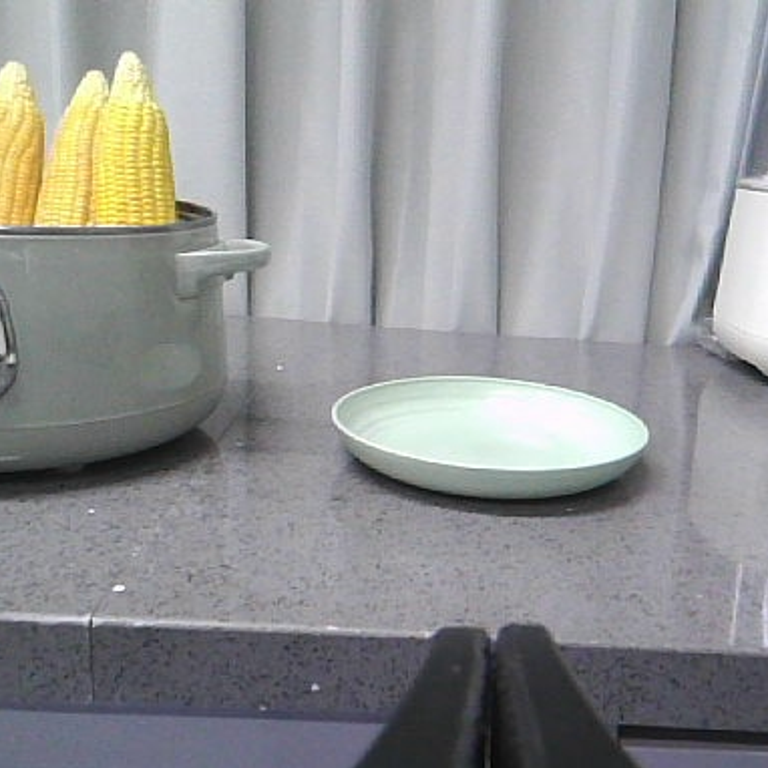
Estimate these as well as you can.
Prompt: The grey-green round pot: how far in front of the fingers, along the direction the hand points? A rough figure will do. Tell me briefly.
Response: Estimated 38 centimeters.

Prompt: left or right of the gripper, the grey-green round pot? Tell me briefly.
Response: Left, judging by the image.

